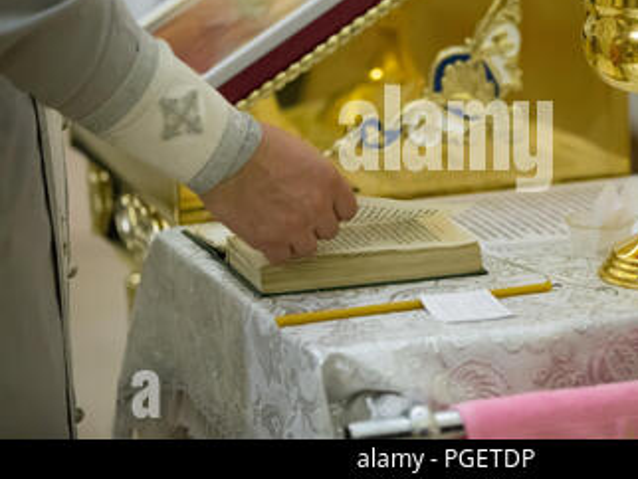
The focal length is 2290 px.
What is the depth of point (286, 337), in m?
1.621
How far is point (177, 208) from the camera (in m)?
1.988
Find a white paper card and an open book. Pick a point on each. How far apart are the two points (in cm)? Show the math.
White paper card: at (464, 305), depth ≈ 166.6 cm
Open book: at (369, 252), depth ≈ 171.8 cm
Offset in the image plane ≈ 8.0 cm
Depth offset = 171.8 - 166.6 = 5.2 cm
Total distance = √(offset in the image plane² + depth offset²) = √(8.0² + 5.2²) = 9.5 cm
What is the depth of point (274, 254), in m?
1.694
